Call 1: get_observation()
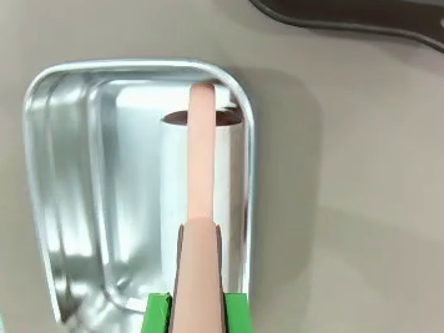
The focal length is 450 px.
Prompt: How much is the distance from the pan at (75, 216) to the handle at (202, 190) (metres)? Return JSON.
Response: {"answer_m": 0.14}

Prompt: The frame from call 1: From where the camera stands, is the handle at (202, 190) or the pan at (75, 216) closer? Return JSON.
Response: {"answer": "handle"}

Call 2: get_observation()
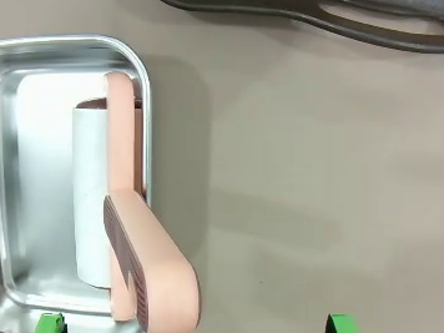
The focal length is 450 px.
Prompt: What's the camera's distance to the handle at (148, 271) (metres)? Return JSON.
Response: {"answer_m": 0.12}

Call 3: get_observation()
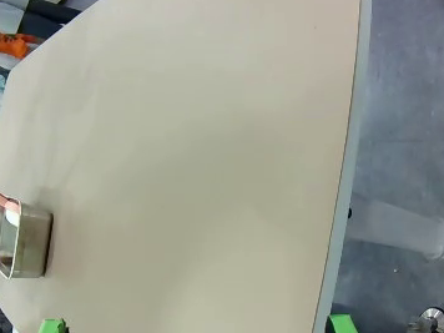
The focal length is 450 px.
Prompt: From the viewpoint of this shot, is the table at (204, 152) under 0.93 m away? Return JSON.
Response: {"answer": true}

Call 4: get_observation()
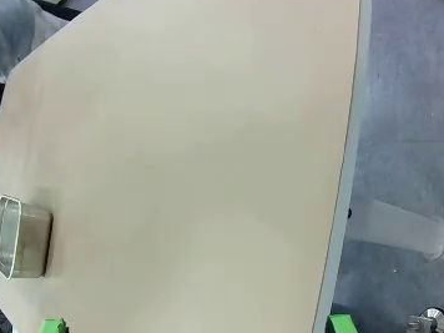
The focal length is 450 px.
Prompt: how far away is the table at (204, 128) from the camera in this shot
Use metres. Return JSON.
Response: {"answer_m": 0.41}

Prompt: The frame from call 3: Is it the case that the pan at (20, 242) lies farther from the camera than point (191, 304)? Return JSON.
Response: {"answer": true}

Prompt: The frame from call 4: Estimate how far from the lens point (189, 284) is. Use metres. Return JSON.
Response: {"answer_m": 0.38}

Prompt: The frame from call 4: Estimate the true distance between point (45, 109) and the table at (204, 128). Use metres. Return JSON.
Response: {"answer_m": 0.53}

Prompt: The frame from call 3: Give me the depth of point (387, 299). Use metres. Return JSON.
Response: {"answer_m": 1.12}

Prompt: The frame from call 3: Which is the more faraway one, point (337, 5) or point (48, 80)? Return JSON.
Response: {"answer": "point (48, 80)"}

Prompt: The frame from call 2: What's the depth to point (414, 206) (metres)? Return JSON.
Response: {"answer_m": 0.27}

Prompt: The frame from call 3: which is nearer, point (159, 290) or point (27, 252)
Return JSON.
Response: {"answer": "point (159, 290)"}

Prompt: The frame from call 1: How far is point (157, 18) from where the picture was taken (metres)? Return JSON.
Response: {"answer_m": 0.26}

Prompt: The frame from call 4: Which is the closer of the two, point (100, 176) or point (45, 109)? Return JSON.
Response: {"answer": "point (100, 176)"}

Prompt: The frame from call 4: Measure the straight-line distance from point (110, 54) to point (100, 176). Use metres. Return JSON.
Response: {"answer_m": 0.18}

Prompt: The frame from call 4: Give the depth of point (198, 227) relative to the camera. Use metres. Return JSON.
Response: {"answer_m": 0.38}

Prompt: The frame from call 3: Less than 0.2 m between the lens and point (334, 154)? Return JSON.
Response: {"answer": false}

